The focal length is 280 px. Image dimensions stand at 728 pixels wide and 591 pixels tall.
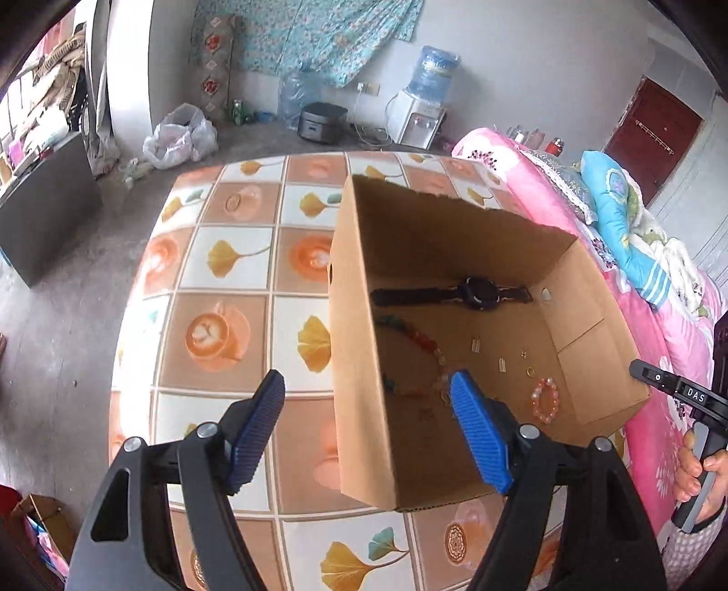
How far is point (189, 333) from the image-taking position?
21.2 centimetres

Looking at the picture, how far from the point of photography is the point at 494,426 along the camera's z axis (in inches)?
2.95

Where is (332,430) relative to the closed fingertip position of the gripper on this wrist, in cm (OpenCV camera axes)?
(-2.5, 6.2, 7.2)

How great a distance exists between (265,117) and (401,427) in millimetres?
1933

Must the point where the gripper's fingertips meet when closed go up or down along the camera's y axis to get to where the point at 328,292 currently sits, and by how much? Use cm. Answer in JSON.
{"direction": "up", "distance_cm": 4.9}

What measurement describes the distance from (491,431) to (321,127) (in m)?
1.604

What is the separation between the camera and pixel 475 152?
26.58 inches

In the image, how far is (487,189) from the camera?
1.657ft

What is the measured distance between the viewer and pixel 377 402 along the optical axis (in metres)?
0.112

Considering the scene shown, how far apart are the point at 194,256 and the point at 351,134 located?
1.706 metres

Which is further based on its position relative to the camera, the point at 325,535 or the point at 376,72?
the point at 376,72

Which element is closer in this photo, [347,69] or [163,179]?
[163,179]

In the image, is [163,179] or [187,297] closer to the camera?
[187,297]

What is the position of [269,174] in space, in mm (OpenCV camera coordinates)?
(-142, -196, 365)

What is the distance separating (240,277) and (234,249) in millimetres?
42

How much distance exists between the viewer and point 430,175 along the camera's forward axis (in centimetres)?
46.7

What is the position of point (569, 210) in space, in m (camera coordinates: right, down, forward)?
(0.519, -0.242, 0.538)

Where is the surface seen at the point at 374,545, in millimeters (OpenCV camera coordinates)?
(7, 181, 155)

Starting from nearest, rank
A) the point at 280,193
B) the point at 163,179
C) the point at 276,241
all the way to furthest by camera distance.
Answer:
the point at 276,241 < the point at 280,193 < the point at 163,179

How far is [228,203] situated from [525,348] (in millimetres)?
414

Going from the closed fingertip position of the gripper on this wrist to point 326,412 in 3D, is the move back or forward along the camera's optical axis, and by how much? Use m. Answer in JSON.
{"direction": "forward", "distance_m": 0.079}

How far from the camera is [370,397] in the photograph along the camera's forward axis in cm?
12.3

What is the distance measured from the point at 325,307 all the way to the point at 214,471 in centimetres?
21.3

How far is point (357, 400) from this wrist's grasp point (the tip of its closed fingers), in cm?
2.2

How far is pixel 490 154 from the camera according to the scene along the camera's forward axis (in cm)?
63.5

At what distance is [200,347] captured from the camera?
209 mm

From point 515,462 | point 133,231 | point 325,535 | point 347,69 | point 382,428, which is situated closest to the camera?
point 515,462
